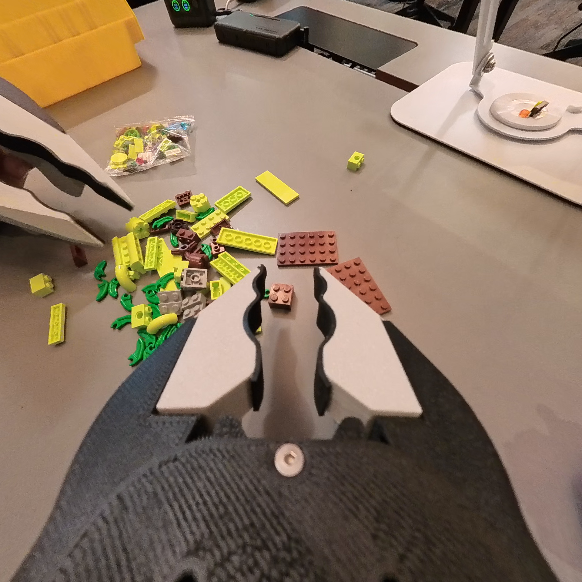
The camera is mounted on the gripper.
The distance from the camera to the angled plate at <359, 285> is 7 inches.
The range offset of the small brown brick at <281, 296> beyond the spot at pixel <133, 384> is 4 inches.
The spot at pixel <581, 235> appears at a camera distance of 8 inches.
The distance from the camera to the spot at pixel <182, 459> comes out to 2 inches.
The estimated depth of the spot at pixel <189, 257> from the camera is 7 inches.
